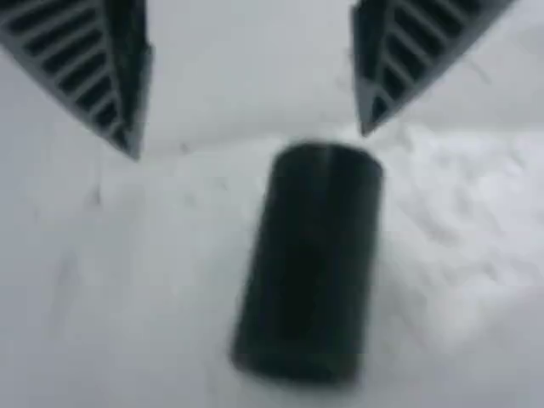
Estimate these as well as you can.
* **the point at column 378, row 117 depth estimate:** 11cm
